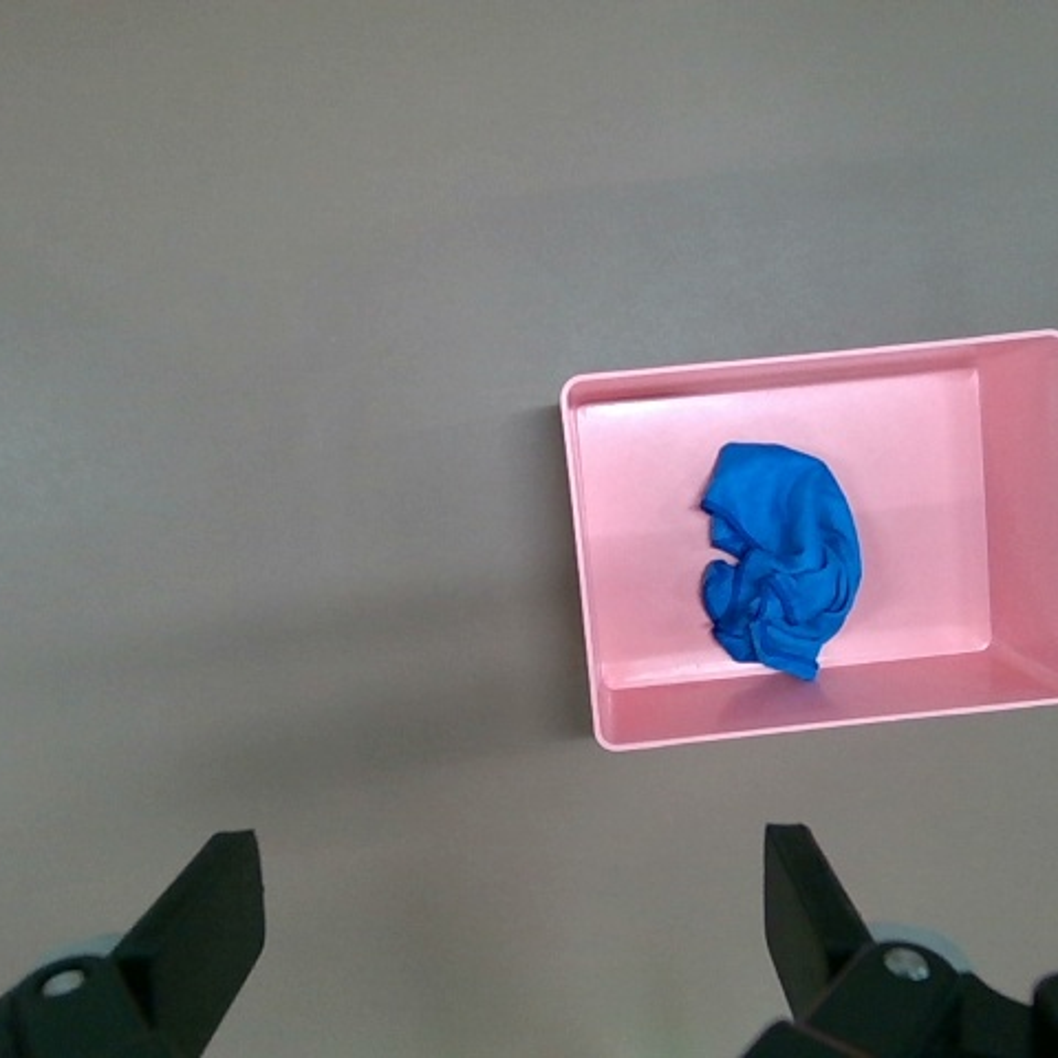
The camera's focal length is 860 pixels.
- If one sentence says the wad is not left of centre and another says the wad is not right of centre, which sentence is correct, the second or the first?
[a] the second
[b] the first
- b
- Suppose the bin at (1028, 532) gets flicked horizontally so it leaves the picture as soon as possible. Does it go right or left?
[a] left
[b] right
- b
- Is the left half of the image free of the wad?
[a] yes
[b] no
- a
